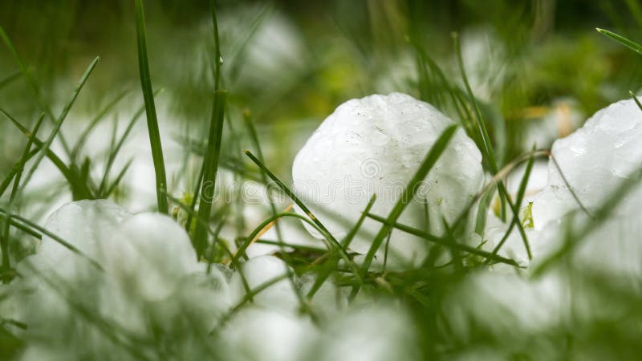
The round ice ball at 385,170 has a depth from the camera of 16cm.
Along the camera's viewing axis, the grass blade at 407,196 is 15cm out.
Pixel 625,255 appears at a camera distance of 13cm.
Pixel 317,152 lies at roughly 16cm from the camera.
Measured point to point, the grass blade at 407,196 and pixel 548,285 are 3cm apart.
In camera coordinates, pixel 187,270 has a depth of 14cm.
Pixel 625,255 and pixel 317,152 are 5cm apart.
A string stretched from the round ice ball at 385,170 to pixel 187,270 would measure 4cm.
